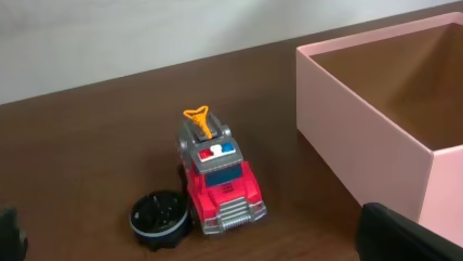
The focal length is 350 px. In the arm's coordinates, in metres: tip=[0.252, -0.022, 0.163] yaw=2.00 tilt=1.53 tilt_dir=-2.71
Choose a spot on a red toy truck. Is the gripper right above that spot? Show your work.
Red toy truck: at (220, 183)
Going straight down, the gripper lands: below the picture
Offset right in the picture ≈ 0.003 m
Offset up in the picture ≈ 0.153 m
Picture right, in the arm's axes = (cos(yaw), sin(yaw)) = (cos(2.00), sin(2.00)) = (-0.416, 0.909)
Picture up, in the arm's axes = (-sin(yaw), cos(yaw)) = (-0.909, -0.416)
Move = offset right * picture right + offset up * picture up = 0.003 * (-0.416, 0.909) + 0.153 * (-0.909, -0.416) = (-0.140, -0.061) m
Goal = tip + move = (0.252, -0.022) + (-0.140, -0.061) = (0.112, -0.083) m
Distance to move = sqrt((-0.140)^2 + (-0.061)^2) = 0.153 m
Lined up (within 0.02 m)? 0.153 >= 0.02, so no
